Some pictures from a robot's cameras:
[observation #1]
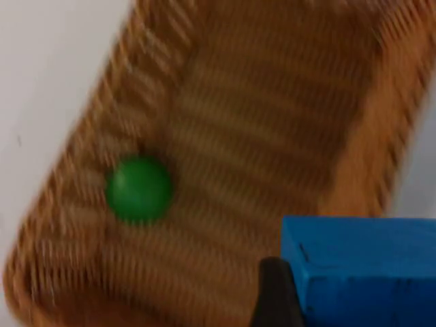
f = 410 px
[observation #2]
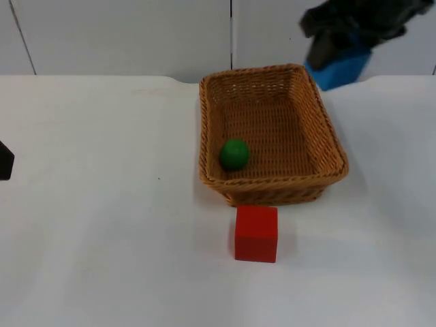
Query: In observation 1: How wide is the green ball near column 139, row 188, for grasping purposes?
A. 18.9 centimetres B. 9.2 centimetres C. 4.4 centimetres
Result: C.
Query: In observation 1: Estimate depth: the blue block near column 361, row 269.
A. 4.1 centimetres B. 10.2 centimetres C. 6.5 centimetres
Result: B.
